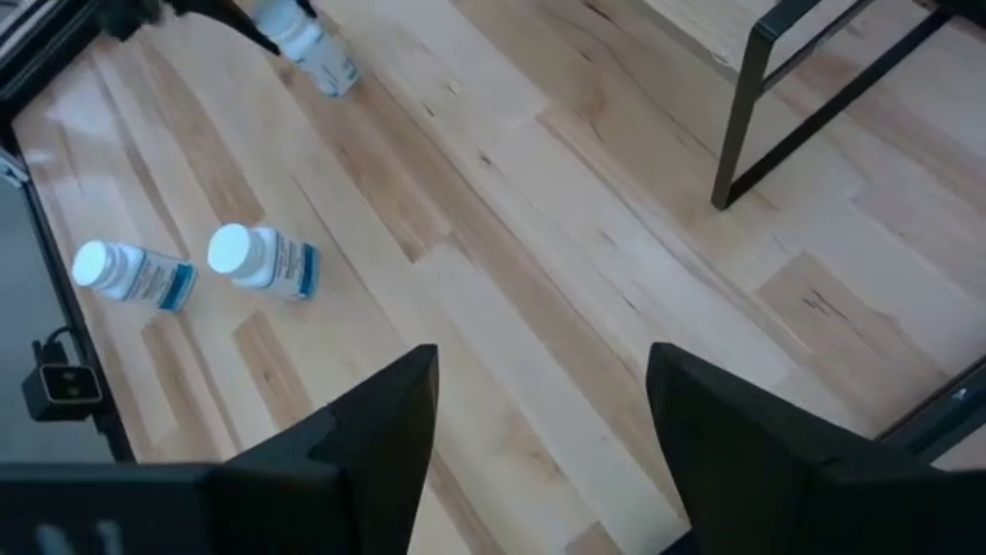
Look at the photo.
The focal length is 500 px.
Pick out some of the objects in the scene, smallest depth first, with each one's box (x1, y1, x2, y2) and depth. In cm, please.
black metal frame shelf: [710, 0, 955, 210]; 21.1 cm
small black camera: [22, 364, 105, 422]; 43.7 cm
black metal frame shelf: [0, 0, 136, 462]; 63.5 cm

